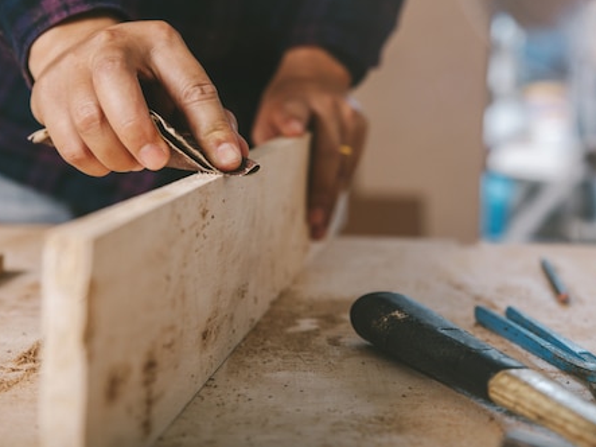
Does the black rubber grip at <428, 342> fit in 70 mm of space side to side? yes
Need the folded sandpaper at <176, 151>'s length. 128 mm
